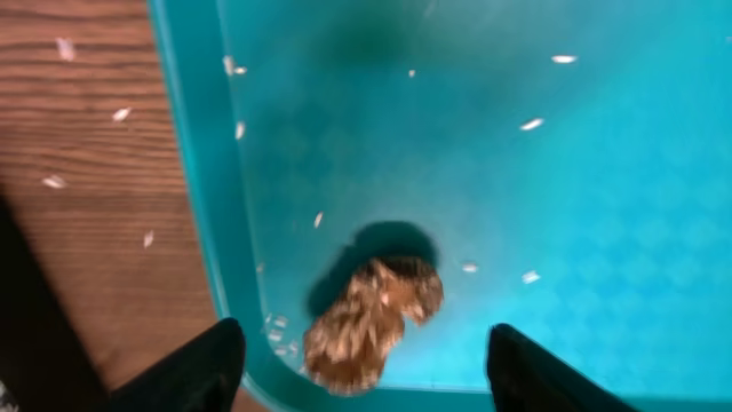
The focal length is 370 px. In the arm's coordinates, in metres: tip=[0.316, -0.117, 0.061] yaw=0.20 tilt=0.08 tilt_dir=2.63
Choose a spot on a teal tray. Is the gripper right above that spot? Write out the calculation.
Teal tray: at (586, 199)
Going straight down, the gripper lands at: (374, 227)
Gap right in the image ≈ 0.081 m
Gap up in the image ≈ 0.016 m
Image right, in the arm's axes = (cos(yaw), sin(yaw)) = (cos(0.20), sin(0.20)) = (0.980, 0.199)
Image up, in the arm's axes = (-sin(yaw), cos(yaw)) = (-0.199, 0.980)
Move = gap right · image right + gap up · image up = 0.081 · (0.980, 0.199) + 0.016 · (-0.199, 0.980) = (0.076, 0.032) m
Target = tip + move = (0.316, -0.117) + (0.076, 0.032) = (0.392, -0.085) m
Distance to move = √(0.076² + 0.032²) = 0.082 m
Lined up (within 0.02 m)? 0.082 ≥ 0.02, so no
